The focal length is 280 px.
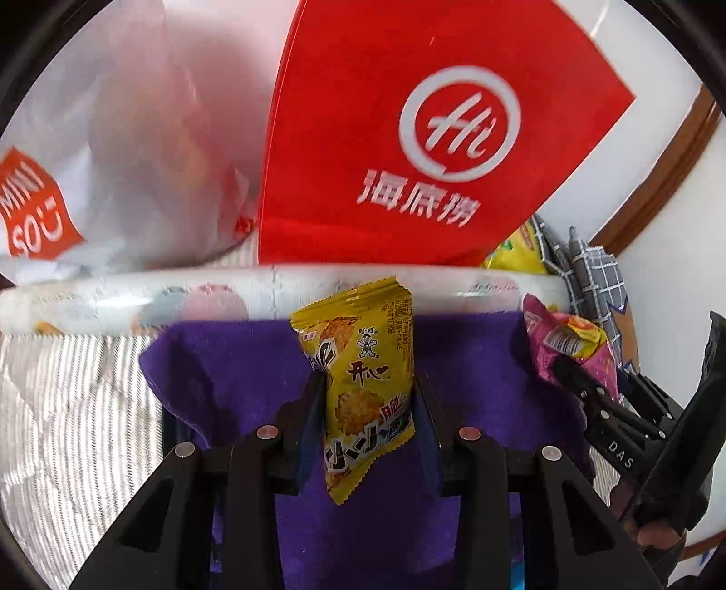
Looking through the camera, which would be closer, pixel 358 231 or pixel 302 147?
pixel 302 147

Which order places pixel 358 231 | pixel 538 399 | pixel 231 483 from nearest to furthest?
pixel 231 483
pixel 358 231
pixel 538 399

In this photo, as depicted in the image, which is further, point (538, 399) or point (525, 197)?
point (538, 399)

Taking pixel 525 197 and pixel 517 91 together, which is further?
pixel 525 197

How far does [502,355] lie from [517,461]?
0.205 meters

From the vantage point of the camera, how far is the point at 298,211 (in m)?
0.182

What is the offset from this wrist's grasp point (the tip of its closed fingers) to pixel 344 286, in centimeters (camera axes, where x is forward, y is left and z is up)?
(4.7, 1.5, 5.0)

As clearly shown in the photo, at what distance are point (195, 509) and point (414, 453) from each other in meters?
0.161

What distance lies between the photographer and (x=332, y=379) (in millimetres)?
96

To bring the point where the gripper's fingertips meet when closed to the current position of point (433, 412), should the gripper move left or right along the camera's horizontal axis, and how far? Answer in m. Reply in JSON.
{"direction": "right", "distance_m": 0.021}

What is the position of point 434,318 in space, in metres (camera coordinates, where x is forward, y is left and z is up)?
(0.209, -0.050, -0.007)

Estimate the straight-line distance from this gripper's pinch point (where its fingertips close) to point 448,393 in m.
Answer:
0.108

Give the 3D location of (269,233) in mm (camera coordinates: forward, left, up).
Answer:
(193, 74, 56)

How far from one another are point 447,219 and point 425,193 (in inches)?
1.34

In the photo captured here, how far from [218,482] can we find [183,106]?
7.55 inches

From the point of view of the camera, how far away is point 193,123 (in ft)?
0.400

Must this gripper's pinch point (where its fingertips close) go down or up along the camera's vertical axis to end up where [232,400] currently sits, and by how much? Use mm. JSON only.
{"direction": "down", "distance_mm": 22}

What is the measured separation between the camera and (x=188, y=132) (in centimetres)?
12.0

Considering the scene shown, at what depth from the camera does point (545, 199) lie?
19.6cm

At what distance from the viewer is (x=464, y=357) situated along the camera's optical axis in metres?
0.234

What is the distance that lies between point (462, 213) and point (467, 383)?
14.1cm

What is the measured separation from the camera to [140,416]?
0.128 meters

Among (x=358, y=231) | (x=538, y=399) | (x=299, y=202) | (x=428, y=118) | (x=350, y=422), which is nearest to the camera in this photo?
(x=350, y=422)

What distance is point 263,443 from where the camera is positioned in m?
0.068

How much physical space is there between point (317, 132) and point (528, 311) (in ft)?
0.659

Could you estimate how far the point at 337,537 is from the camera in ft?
0.425

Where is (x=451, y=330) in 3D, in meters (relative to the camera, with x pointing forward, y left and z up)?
(0.223, -0.069, -0.017)
